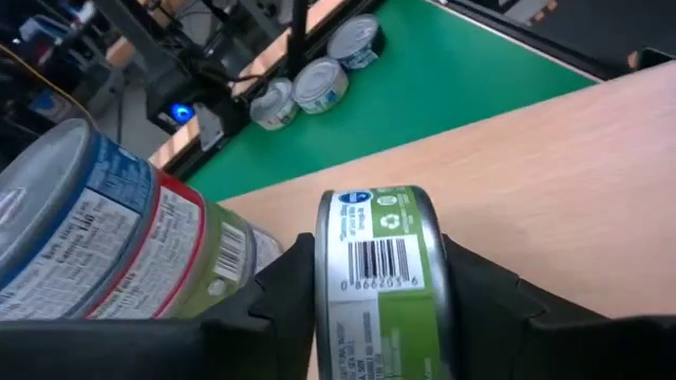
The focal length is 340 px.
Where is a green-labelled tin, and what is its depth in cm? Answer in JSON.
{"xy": [381, 276], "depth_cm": 8.2}
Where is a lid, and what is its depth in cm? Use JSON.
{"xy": [353, 36], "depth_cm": 51.2}
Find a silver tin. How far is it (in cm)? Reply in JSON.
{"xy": [320, 83], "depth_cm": 50.1}
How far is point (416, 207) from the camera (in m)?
0.095
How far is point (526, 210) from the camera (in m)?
0.153
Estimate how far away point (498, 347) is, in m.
0.065
